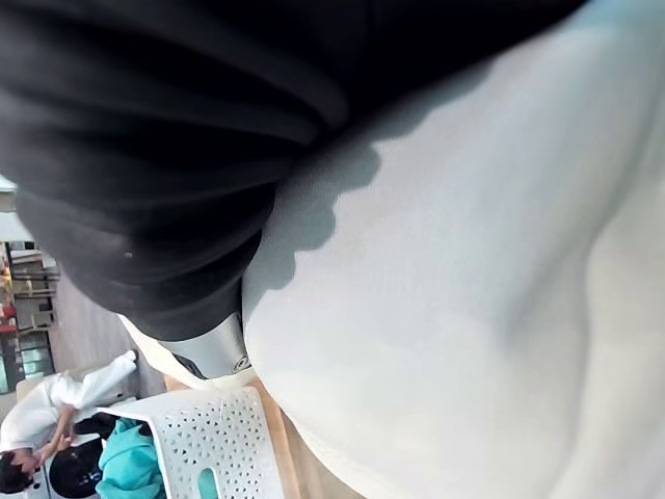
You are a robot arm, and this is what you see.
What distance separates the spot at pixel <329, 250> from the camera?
7.3 centimetres

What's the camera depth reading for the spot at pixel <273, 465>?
40.0 centimetres

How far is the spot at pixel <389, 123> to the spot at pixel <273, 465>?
44.8 centimetres

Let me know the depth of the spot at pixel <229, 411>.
39.4 centimetres

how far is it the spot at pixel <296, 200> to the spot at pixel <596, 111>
6.8 centimetres

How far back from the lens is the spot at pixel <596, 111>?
6.7 centimetres

